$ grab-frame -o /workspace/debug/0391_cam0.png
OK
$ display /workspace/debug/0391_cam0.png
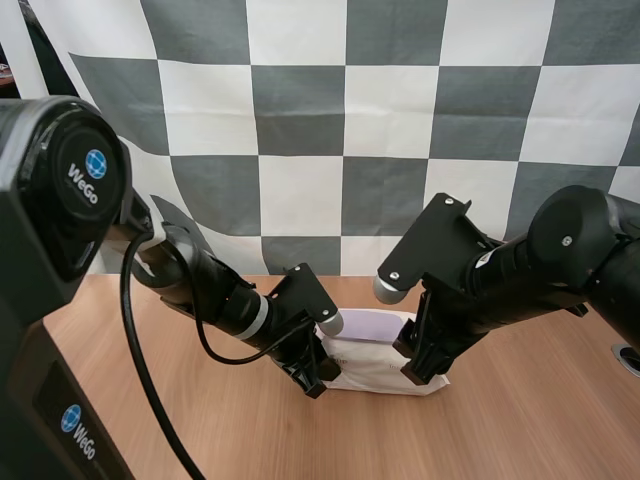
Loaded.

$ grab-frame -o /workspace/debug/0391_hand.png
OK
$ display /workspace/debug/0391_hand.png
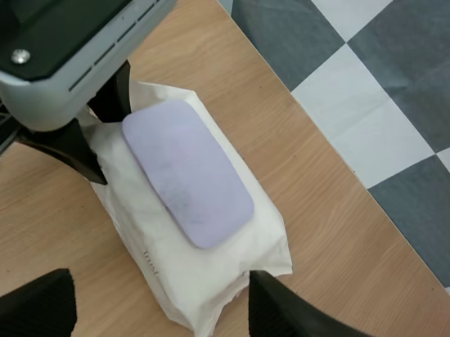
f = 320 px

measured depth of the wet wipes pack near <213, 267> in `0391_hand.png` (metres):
0.22
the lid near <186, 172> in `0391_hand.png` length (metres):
0.11
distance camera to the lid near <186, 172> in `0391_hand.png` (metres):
0.23
